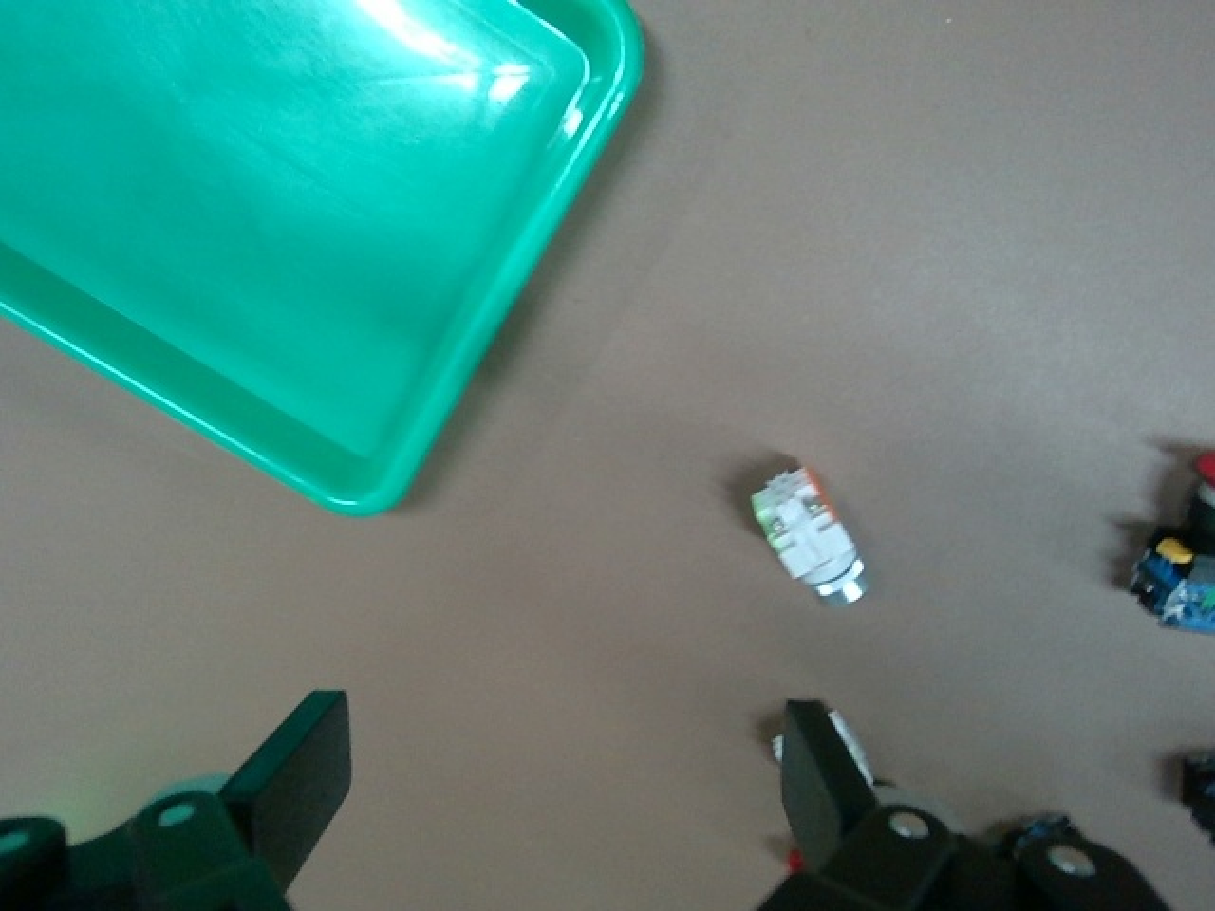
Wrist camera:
1. Which of the image's two halves, left or right, should you print if you want the part of the green tray at (287, 230) in the print?
left
2. After spinning the image a half circle, would the green tray at (287, 230) lie right or left of centre?
right
